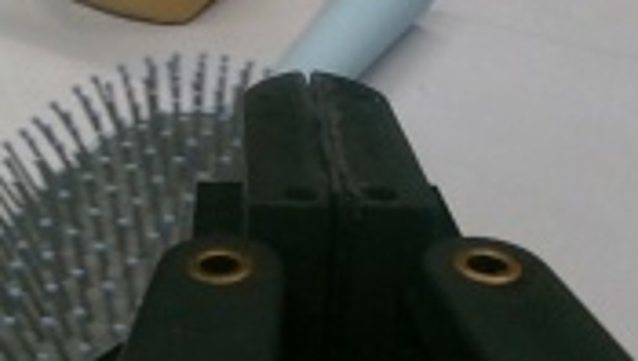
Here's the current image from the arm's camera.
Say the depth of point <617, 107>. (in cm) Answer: 26.4 cm.
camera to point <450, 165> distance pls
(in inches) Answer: 9.4 in.
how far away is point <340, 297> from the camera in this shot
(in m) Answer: 0.081 m.
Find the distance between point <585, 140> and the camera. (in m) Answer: 0.250 m.
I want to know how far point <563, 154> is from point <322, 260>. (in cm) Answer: 18.0 cm.
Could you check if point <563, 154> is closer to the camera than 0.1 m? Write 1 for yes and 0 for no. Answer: 0
